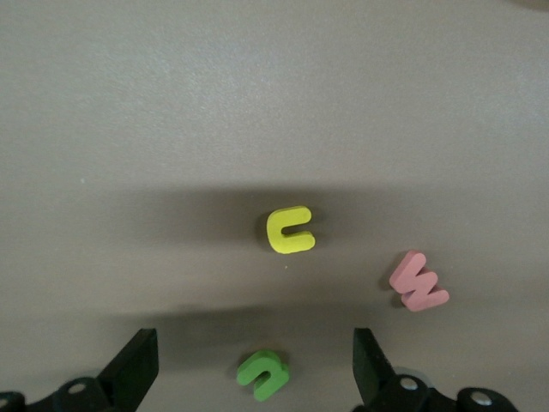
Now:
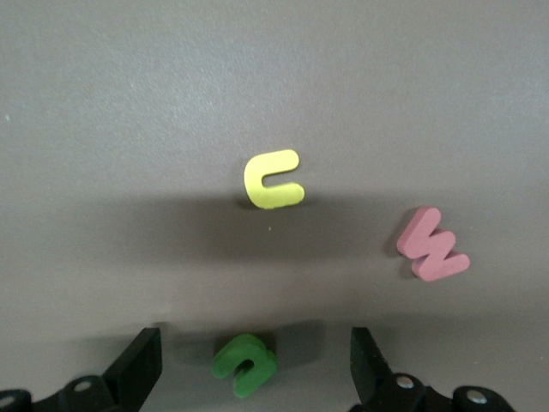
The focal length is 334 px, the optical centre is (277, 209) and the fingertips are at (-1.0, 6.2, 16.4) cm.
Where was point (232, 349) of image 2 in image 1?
[253, 362]
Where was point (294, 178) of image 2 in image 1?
[307, 229]
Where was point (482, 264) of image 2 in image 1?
[460, 298]
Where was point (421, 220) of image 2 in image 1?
[410, 262]
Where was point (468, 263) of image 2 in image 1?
[448, 297]
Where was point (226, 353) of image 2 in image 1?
[249, 365]
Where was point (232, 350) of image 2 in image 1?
[253, 363]
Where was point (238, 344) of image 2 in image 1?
[258, 358]
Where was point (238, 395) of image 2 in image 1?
[257, 398]
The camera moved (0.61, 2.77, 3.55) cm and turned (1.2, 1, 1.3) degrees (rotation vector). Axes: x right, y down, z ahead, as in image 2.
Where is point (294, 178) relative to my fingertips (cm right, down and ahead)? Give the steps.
In image 1: (307, 229)
Lens distortion: small
Without the rotation = (307, 229) rotated by (-1.2, -1, -1.3) degrees = (302, 235)
Disparity in y = 235 - 178 = 57 px
Pixels from centre = 235 - 209 = 26 px
Depth = (focal length * move down - pixels from centre * move ahead) / disparity = (334 * 2.77 - 26 * 3.55) / 57 = (925.18 - 92.3) / 57 = 832.88 / 57 = 14.6 cm
Right of the camera = (x - centre x) * depth / focal length = (294 - 277) * 14.6 / 334 = 0.7 cm
Down from the camera = (y - centre y) * depth / focal length = (178 - 209) * 14.6 / 334 = -1.4 cm
From the fingertips = (right, down, depth) - fingertips = (0.7, -1.4, 14.6) - (-1.0, 6.2, 16.4) = (1.7, -7.6, -1.8) cm
Between the fingers? no
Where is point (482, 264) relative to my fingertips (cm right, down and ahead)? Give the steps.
In image 1: (460, 298)
Lens distortion: small
Without the rotation = (460, 298) rotated by (-1.2, -1, -1.3) degrees = (456, 301)
Disparity in y = 301 - 264 = 37 px
Pixels from centre = 301 - 209 = 92 px
Depth = (focal length * move down - pixels from centre * move ahead) / disparity = (334 * 2.77 - 92 * 3.55) / 37 = (925.18 - 326.6) / 37 = 598.58 / 37 = 16.2 cm
Right of the camera ~ 10.1 cm
Down from the camera ~ 2.7 cm
From the fingertips = (right, down, depth) - fingertips = (10.1, 2.7, 16.2) - (-1.0, 6.2, 16.4) = (11.1, -3.5, -0.2) cm
Between the fingers? no
